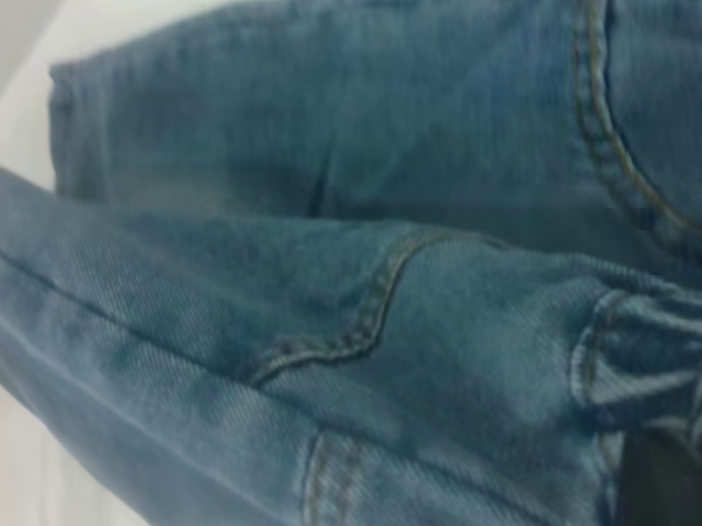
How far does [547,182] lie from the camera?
0.799ft

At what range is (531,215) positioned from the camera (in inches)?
9.69

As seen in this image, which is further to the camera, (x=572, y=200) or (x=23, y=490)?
(x=23, y=490)

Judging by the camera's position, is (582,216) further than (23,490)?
No

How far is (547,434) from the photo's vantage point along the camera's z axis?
0.154 m

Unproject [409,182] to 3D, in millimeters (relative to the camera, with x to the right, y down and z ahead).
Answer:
(19, -27, 278)

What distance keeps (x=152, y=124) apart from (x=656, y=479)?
0.322 metres

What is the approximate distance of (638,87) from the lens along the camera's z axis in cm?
22.6

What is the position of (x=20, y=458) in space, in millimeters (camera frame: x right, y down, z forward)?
(-218, 129, 573)

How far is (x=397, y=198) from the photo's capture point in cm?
28.2

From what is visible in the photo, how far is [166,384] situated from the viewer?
8.95 inches

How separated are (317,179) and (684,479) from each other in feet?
0.733

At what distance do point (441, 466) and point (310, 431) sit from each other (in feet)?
0.124

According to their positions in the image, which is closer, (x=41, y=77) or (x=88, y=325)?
(x=88, y=325)

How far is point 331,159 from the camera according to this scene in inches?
12.08

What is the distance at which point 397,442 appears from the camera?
0.174 metres

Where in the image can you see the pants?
(357,309)
